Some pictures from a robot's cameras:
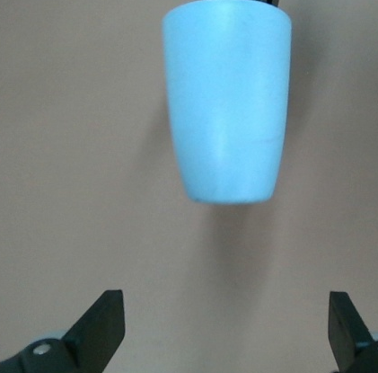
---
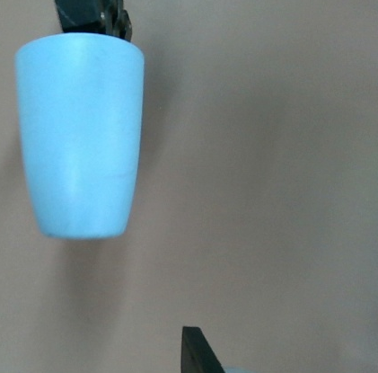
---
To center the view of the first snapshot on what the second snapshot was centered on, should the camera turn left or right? right
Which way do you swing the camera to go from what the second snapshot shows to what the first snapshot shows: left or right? left
